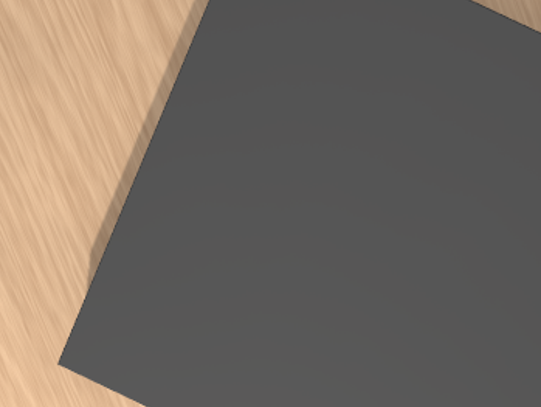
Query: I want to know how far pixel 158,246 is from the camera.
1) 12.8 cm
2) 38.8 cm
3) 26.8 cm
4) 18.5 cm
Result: 3) 26.8 cm
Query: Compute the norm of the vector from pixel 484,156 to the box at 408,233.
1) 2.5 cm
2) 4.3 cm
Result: 2) 4.3 cm
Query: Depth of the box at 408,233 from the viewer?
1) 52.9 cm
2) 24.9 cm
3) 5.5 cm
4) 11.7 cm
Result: 2) 24.9 cm
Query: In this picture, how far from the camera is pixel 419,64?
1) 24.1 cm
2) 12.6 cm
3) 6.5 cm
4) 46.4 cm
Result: 1) 24.1 cm
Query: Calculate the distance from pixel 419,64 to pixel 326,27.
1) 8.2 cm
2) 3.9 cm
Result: 2) 3.9 cm
